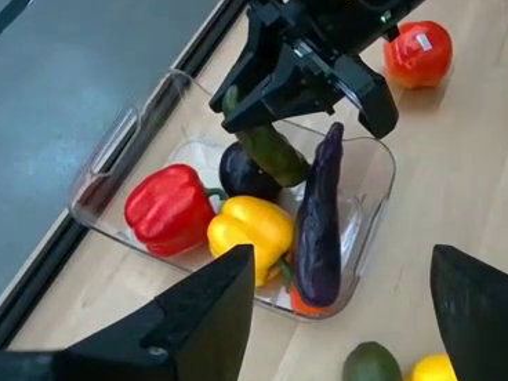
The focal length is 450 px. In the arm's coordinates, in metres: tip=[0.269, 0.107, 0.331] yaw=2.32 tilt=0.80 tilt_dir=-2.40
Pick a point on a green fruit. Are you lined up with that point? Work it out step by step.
Green fruit: pixel (373, 374)
Spot straight below the gripper: (313, 366)
Offset right in the picture ≈ 0.048 m
Offset up in the picture ≈ -0.010 m
Picture right, in the arm's axes = (cos(yaw), sin(yaw)) = (cos(2.32), sin(2.32)) = (-0.681, 0.732)
Picture up, in the arm's axes = (-sin(yaw), cos(yaw)) = (-0.732, -0.681)
Move = offset right × picture right + offset up × picture up = 0.048 × (-0.681, 0.732) + (-0.010) × (-0.732, -0.681) = (-0.025, 0.042) m
New position = tip + move = (0.269, 0.107) + (-0.025, 0.042) = (0.244, 0.149) m
Distance to move = √((-0.025)² + 0.042²) = 0.049 m
Lined up (within 0.02 m)? 0.049 ≥ 0.02, so no
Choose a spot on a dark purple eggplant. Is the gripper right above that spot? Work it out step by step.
Dark purple eggplant: pixel (318, 231)
Spot straight below the gripper: (313, 366)
Offset right in the picture ≈ 0.002 m
Offset up in the picture ≈ 0.102 m
Picture right, in the arm's axes = (cos(yaw), sin(yaw)) = (cos(2.32), sin(2.32)) = (-0.681, 0.732)
Picture up, in the arm's axes = (-sin(yaw), cos(yaw)) = (-0.732, -0.681)
Move = offset right × picture right + offset up × picture up = 0.002 × (-0.681, 0.732) + 0.102 × (-0.732, -0.681) = (-0.076, -0.068) m
New position = tip + move = (0.269, 0.107) + (-0.076, -0.068) = (0.193, 0.039) m
Distance to move = √((-0.076)² + (-0.068)²) = 0.102 m
Lined up (within 0.02 m)? 0.102 ≥ 0.02, so no
